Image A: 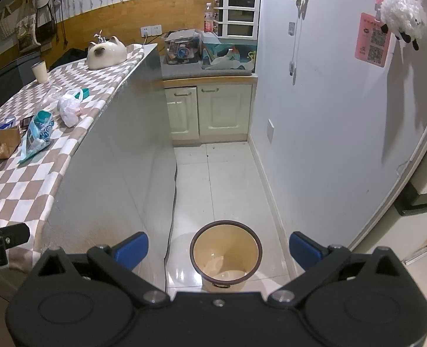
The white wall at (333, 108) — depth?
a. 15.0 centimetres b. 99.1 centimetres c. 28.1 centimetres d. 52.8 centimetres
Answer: d. 52.8 centimetres
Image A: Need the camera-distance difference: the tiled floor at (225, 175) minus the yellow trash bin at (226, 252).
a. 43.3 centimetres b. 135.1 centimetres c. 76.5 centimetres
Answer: a. 43.3 centimetres
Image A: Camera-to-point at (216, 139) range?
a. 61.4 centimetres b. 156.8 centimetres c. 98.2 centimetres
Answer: b. 156.8 centimetres
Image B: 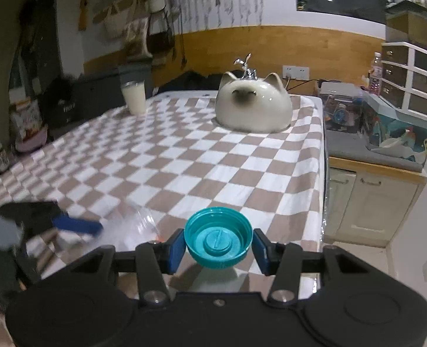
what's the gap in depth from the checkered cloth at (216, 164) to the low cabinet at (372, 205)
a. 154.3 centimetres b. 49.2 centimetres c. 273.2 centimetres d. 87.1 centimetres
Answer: b. 49.2 centimetres
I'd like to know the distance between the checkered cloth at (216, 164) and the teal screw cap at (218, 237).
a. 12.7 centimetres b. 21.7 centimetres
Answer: b. 21.7 centimetres
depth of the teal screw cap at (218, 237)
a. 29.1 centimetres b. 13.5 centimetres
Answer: b. 13.5 centimetres
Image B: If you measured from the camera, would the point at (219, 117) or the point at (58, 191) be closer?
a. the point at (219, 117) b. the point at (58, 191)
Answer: b. the point at (58, 191)
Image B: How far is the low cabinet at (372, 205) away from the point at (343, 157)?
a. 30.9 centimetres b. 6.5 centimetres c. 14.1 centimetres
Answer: a. 30.9 centimetres
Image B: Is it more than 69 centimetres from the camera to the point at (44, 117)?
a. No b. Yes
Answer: b. Yes
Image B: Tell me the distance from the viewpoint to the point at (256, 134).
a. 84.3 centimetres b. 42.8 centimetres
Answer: b. 42.8 centimetres
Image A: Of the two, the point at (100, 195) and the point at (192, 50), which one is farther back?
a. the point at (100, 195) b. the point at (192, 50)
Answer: b. the point at (192, 50)
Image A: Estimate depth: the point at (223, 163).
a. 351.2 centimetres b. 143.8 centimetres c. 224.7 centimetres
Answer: b. 143.8 centimetres
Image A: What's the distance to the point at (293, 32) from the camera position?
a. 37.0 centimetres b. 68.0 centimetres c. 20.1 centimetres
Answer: b. 68.0 centimetres
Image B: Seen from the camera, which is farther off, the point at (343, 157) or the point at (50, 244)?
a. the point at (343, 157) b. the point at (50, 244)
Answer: a. the point at (343, 157)
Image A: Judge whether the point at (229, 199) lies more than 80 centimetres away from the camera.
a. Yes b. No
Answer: a. Yes
